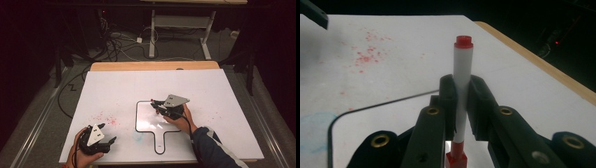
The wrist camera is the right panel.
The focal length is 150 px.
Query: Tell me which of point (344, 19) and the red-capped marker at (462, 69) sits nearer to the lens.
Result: the red-capped marker at (462, 69)
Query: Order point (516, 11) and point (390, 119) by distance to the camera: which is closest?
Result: point (390, 119)
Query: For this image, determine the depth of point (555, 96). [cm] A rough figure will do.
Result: 26 cm
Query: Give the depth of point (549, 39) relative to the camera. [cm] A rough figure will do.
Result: 158 cm
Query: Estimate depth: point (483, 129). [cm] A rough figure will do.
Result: 8 cm
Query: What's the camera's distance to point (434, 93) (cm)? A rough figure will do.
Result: 21 cm
